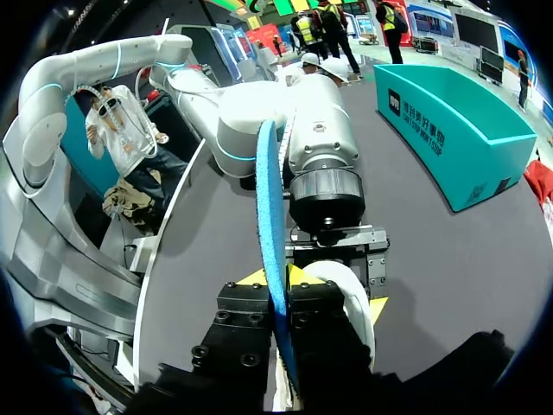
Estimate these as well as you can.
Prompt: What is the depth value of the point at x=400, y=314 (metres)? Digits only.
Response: 0.154

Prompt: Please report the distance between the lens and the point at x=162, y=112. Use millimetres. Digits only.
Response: 1512

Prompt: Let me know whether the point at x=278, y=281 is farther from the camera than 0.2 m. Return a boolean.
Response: False

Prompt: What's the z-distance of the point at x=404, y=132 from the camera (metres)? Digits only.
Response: 0.315

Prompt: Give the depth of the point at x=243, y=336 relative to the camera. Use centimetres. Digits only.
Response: 6.0

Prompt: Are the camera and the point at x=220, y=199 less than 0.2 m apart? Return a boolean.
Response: False

